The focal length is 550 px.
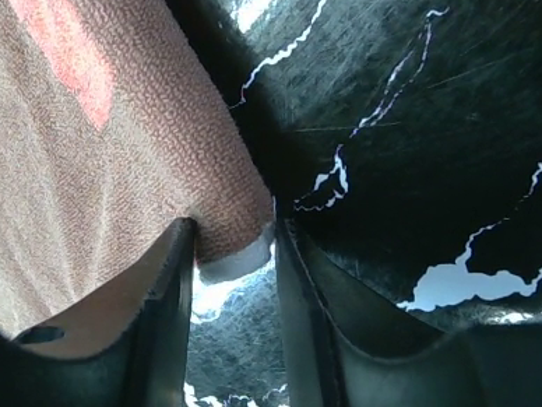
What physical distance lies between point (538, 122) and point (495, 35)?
0.061 ft

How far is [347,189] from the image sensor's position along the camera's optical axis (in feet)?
0.448

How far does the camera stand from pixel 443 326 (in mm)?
139

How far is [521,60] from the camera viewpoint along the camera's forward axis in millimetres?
103

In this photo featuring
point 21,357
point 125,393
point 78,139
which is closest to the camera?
point 21,357

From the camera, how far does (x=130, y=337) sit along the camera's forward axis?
0.236 ft

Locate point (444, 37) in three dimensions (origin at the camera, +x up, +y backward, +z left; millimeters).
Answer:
(33, -108, -35)

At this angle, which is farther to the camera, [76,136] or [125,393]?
[76,136]

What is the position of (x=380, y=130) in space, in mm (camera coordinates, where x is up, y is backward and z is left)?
(17, -125, -25)

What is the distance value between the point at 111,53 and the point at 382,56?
0.068 metres

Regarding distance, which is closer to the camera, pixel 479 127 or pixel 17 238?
pixel 479 127

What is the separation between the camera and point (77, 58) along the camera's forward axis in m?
0.147

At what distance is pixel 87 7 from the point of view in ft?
0.438

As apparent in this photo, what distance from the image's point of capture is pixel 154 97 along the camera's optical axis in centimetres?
13.6

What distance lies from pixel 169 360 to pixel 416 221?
6.5 cm

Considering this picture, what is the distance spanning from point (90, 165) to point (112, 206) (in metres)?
0.015

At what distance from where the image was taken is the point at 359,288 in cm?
9.7

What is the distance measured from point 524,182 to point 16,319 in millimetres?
236

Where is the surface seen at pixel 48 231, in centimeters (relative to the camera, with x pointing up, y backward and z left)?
(-1.1, -20.7, 8.6)

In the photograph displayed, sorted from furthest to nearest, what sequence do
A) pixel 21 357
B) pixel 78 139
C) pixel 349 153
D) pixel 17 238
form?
pixel 17 238, pixel 78 139, pixel 349 153, pixel 21 357

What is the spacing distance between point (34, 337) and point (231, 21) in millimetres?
91

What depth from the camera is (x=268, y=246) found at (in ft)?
0.494

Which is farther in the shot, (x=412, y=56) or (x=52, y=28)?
(x=52, y=28)
